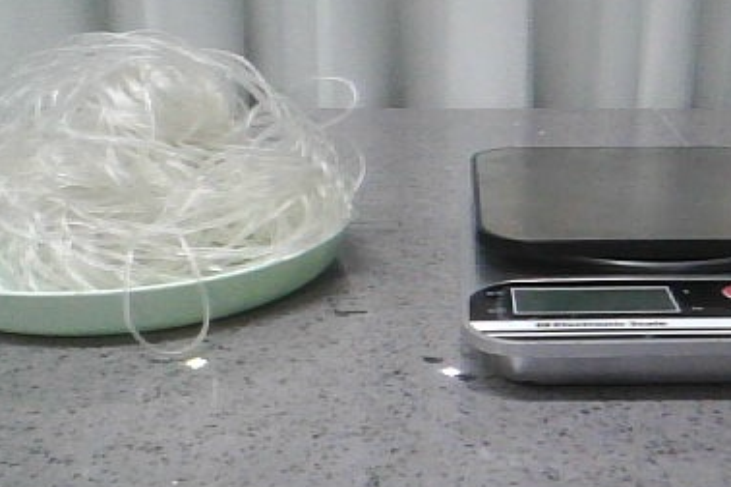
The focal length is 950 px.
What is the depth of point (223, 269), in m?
0.351
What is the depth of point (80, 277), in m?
0.344
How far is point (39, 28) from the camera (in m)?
0.749
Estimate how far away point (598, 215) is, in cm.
85.2
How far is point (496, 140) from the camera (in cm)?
77.3
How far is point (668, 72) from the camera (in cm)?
75.1
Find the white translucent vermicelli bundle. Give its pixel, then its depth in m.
(120, 161), 0.343 m
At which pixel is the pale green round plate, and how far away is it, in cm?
(78, 277), 34.4 cm
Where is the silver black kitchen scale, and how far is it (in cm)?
(644, 265), 34.3 cm
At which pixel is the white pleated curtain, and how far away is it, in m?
(428, 2), 0.804 m
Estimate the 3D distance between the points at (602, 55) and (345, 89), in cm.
22.4
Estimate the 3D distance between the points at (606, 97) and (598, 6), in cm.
7.5
